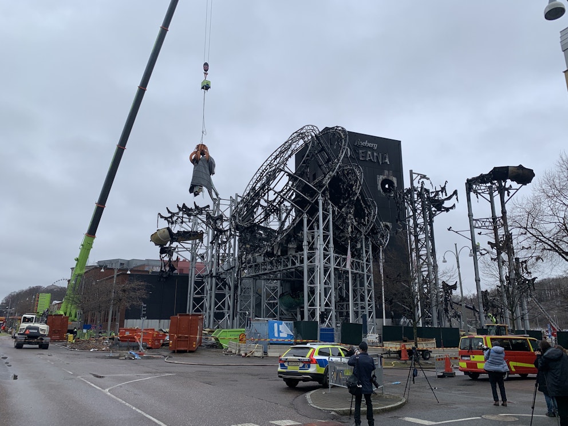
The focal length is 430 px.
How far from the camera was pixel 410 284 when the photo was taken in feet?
101

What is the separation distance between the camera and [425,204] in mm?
43125

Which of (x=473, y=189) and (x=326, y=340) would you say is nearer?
(x=326, y=340)

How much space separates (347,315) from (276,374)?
906 inches

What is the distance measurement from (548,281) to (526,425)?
34.9 m

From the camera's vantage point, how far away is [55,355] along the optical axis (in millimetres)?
27516

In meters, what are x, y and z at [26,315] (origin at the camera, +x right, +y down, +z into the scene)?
(-28.34, 11.23, 46.81)

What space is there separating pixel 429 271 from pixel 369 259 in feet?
20.6

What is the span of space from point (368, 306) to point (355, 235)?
7.84 metres

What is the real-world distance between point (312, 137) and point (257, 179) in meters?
5.99

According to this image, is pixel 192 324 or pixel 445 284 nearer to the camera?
pixel 192 324

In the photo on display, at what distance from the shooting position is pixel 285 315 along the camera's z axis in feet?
142

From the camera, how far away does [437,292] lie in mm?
38562

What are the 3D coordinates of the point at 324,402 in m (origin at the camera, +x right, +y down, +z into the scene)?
(1.06, 4.89, 10.98)

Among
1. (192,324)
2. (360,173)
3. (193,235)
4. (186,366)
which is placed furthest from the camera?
(193,235)

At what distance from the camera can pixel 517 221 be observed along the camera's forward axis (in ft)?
57.9

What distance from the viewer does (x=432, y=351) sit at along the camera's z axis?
31188mm

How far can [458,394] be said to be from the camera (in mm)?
13359

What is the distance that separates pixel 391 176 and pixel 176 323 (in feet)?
123

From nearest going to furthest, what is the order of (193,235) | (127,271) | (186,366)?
1. (186,366)
2. (193,235)
3. (127,271)

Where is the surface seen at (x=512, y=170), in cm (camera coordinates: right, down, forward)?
(1908, -357, 3562)

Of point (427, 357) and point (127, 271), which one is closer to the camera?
point (427, 357)

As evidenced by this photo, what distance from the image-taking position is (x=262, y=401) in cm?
1157
